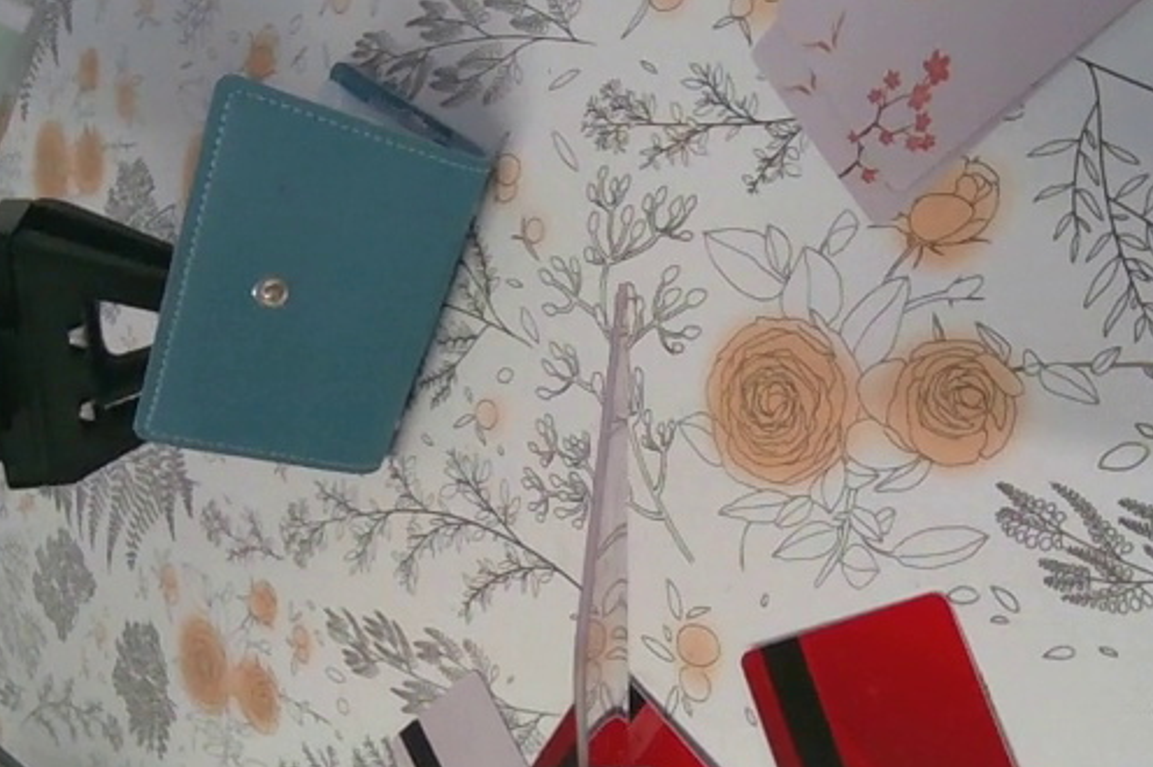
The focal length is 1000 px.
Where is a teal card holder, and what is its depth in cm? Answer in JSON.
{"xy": [335, 196], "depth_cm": 26.3}
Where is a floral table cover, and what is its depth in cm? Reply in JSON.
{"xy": [1142, 400], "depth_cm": 18.3}
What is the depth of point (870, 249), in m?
0.215
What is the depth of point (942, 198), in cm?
20.4
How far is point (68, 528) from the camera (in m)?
0.493
